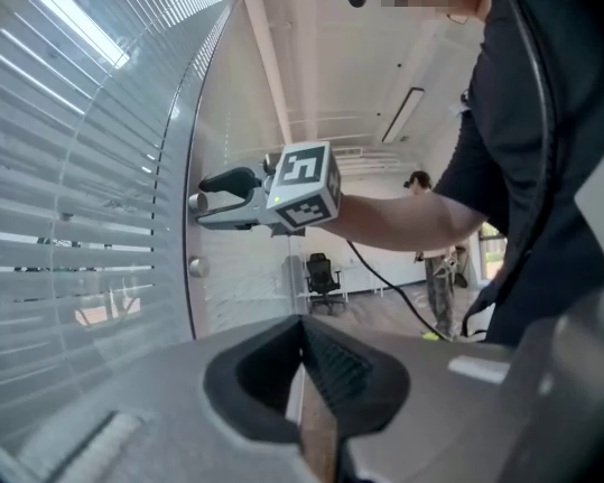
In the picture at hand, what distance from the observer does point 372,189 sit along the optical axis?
3.407m

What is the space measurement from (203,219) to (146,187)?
0.089 m

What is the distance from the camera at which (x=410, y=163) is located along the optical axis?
2.959 metres

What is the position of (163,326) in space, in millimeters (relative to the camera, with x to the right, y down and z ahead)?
(-179, 114, 169)

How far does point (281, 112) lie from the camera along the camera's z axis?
2.153 meters

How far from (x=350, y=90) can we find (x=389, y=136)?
86.9 centimetres

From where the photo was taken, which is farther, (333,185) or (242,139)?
(242,139)

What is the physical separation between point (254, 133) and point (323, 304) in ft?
9.753

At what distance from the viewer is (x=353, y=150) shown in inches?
115.07

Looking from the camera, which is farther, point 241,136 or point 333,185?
point 241,136

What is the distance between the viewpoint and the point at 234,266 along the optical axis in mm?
376

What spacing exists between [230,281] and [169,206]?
0.663ft

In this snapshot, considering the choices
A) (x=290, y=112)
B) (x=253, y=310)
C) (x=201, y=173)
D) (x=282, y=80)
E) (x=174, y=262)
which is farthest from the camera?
(x=290, y=112)

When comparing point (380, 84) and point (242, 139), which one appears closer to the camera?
point (242, 139)

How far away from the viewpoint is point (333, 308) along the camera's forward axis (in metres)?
2.855

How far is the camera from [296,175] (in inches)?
6.59

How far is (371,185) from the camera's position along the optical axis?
11.221 ft

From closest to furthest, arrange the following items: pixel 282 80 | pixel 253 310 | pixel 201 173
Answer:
1. pixel 201 173
2. pixel 253 310
3. pixel 282 80

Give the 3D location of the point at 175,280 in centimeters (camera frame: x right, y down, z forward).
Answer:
(-17.5, 5.7, 19.9)

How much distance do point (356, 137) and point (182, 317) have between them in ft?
11.840

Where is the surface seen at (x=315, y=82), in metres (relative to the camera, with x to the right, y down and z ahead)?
(0.207, -2.076, 1.701)

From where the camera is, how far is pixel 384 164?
9.722 feet

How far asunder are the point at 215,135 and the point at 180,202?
21.3 cm
